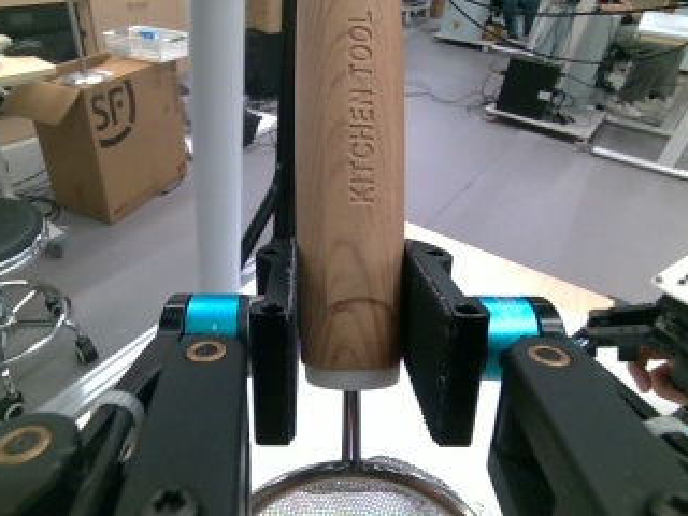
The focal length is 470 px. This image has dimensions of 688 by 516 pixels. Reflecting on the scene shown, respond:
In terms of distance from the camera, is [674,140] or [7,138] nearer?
[7,138]

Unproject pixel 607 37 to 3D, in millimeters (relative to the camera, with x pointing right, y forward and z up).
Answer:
(1814, 3368, 1529)

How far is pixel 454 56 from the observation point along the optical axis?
4889 mm

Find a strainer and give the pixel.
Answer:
(355, 495)

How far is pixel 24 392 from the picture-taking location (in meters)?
1.126

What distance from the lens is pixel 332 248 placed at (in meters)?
0.097

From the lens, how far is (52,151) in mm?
1660

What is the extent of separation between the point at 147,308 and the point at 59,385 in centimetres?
35.6

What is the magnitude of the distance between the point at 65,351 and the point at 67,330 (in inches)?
3.39

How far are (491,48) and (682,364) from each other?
16.018ft

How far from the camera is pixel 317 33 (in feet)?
0.312

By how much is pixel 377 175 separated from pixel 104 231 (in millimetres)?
1905

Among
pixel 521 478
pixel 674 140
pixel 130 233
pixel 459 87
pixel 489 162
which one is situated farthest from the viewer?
pixel 459 87

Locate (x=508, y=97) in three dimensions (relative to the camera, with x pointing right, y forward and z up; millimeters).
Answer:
(1140, 3349, 1120)

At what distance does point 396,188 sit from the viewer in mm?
100

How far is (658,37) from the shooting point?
9.134 feet

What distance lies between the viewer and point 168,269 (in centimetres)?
162.1
